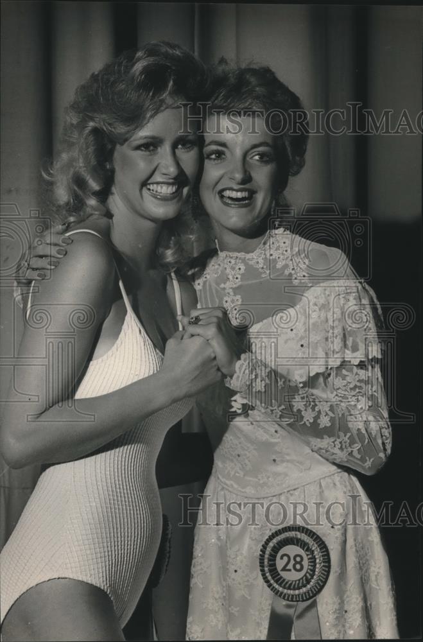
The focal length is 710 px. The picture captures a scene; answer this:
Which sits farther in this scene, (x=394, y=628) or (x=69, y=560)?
(x=394, y=628)

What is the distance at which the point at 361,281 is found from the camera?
1.62 m

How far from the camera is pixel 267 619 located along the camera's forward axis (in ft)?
5.13

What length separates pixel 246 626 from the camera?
1.57m

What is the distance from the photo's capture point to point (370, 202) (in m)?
1.64

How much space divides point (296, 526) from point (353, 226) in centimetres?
69

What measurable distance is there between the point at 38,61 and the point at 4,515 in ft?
3.26

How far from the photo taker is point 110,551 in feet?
4.53

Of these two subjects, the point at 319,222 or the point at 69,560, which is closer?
the point at 69,560

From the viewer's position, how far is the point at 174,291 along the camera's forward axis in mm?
1572

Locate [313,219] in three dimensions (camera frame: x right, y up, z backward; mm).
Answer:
(231, 229, -1606)

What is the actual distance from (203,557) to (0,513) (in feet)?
1.50

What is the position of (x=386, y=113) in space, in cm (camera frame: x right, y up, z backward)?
(40, 48, -164)

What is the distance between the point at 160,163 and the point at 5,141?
355 millimetres

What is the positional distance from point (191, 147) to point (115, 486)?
28.5 inches

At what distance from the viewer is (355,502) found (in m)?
1.61

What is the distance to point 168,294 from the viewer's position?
1.56 m

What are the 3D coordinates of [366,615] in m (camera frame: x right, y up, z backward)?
(0.35, -0.66, -1.58)

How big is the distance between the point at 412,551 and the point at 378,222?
2.53 ft

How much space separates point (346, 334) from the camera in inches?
62.0
